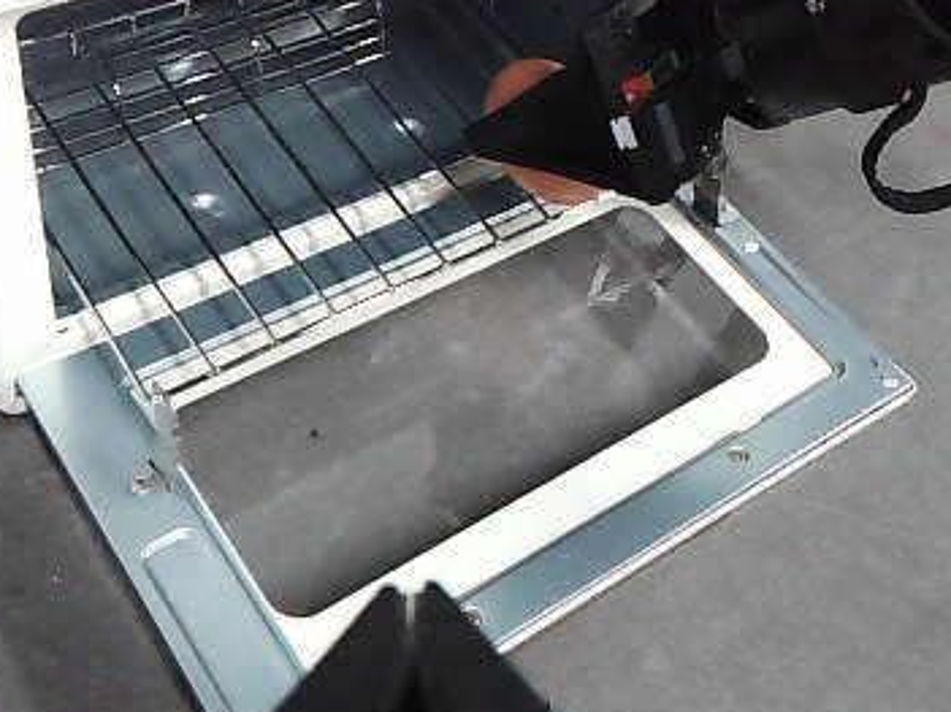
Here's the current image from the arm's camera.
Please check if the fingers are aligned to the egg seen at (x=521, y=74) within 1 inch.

Nope

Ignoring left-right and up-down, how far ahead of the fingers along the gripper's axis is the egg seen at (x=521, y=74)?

About 366 millimeters along the axis.

